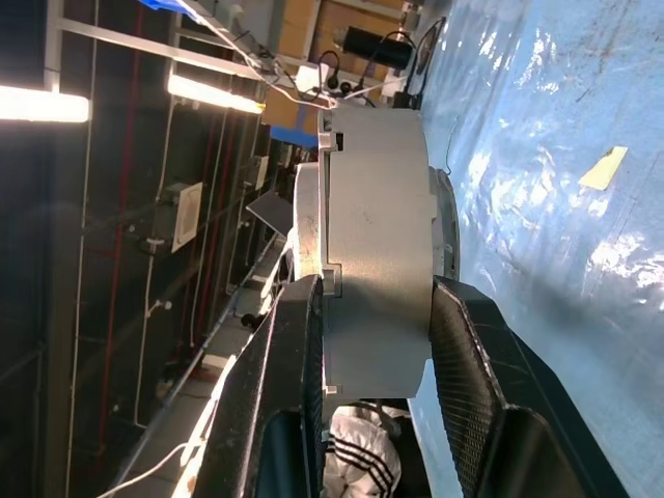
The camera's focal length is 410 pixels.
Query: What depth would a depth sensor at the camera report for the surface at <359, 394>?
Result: It's about 10.8 centimeters away.
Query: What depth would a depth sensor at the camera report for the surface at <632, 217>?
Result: It's about 18.6 centimeters away.
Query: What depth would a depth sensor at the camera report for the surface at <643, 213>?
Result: It's about 18.0 centimeters away.
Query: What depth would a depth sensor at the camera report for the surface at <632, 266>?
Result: It's about 18.0 centimeters away.
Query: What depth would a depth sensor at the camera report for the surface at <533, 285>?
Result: It's about 24.9 centimeters away.
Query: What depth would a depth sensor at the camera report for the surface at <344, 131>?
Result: It's about 10.2 centimeters away.
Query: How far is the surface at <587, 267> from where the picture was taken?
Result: It's 20.7 centimeters away.
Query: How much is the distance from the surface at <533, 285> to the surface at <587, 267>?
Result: My estimate is 4.4 centimeters.
